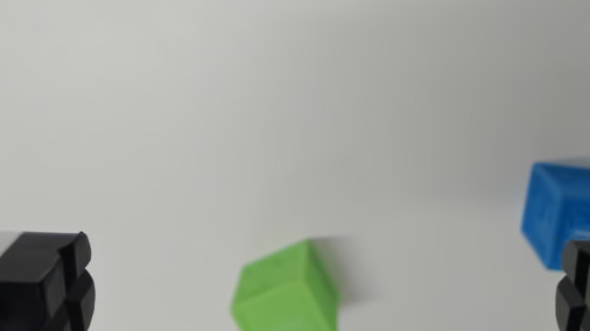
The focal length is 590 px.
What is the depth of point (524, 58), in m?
0.39
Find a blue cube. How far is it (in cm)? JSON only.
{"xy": [574, 204], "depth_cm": 36.3}
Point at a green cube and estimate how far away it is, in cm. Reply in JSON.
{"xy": [286, 301], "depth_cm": 38.3}
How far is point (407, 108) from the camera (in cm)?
40.0
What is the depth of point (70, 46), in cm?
39.3
